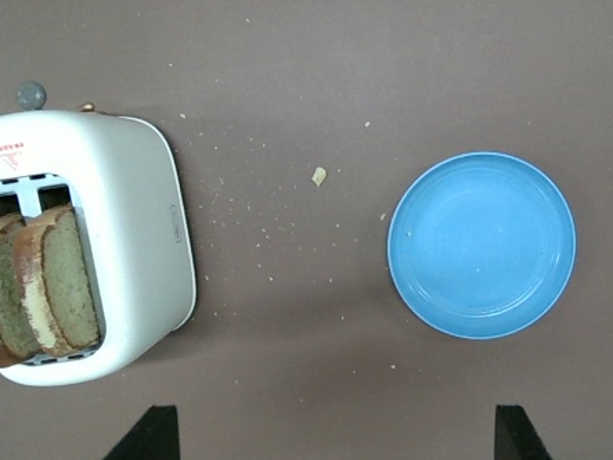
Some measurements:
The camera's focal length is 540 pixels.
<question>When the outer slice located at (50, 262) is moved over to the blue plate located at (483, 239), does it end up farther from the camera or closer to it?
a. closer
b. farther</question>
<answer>b</answer>
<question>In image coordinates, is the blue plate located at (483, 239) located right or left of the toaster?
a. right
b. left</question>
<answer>a</answer>
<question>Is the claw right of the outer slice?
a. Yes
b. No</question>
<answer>a</answer>
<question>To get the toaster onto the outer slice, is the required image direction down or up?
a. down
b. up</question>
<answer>a</answer>
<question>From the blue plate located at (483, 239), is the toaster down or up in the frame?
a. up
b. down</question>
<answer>a</answer>
